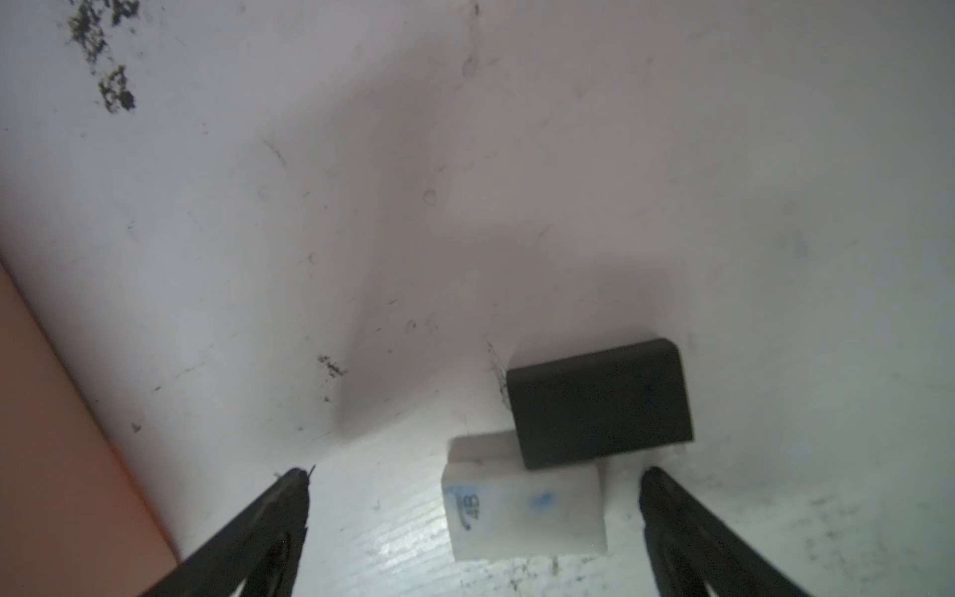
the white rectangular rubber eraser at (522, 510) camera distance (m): 0.09
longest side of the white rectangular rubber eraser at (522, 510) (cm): 4
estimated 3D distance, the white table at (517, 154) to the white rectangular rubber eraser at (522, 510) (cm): 9
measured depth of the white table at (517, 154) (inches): 4
